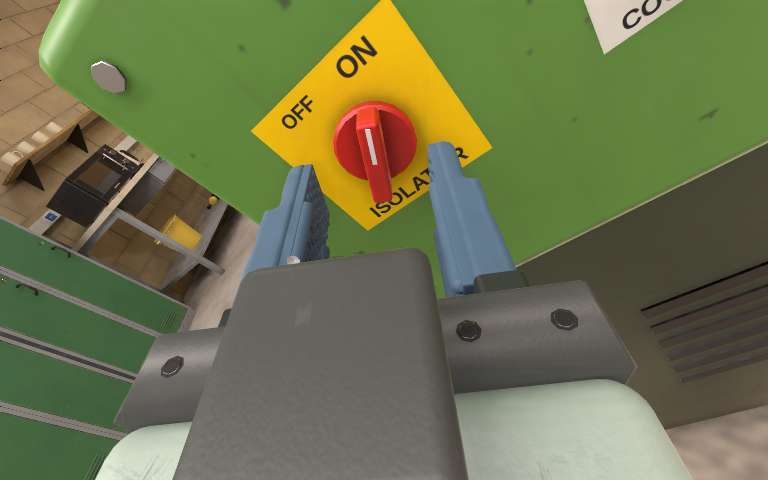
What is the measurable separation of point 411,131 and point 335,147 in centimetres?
3.8

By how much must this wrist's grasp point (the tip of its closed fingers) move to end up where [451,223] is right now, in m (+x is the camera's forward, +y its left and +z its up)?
(-0.049, -0.024, -0.021)

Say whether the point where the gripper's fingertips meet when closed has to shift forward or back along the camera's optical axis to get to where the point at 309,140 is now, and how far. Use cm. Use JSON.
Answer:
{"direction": "forward", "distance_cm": 2.6}

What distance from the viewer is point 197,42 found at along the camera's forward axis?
15.1cm

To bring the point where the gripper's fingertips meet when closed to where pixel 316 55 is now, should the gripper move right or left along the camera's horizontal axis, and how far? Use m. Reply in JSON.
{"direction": "left", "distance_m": 0.026}

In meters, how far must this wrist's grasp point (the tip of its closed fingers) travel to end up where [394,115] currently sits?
0.035

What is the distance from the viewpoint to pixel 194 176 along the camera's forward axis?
19.8 centimetres

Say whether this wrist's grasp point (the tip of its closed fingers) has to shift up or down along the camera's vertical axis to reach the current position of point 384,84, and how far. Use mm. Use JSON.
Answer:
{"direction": "up", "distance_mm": 46}

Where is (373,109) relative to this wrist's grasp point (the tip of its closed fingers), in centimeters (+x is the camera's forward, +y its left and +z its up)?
(0.3, 0.1, 3.3)

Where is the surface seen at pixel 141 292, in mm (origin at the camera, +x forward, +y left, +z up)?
(2475, 1686, -365)

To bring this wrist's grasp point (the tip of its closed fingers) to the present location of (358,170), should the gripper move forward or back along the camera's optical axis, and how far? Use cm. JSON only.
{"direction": "forward", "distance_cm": 2.9}

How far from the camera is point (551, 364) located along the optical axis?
6.1cm

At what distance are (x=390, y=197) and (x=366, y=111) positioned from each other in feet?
0.136

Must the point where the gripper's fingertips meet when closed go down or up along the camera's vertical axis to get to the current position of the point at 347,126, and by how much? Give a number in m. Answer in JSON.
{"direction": "up", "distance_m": 0.028}

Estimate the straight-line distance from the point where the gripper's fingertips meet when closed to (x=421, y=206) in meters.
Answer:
0.064

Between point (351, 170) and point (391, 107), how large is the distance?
0.038 m

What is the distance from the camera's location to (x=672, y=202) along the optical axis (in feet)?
0.927

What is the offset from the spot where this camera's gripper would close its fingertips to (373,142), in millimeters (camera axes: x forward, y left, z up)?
(-2, 1, 17)

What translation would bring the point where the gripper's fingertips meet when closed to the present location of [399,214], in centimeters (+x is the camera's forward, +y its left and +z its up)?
(6.2, -1.3, -1.0)

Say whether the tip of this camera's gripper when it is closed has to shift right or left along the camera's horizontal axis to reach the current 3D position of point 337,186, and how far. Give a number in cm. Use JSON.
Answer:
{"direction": "left", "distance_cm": 2.2}
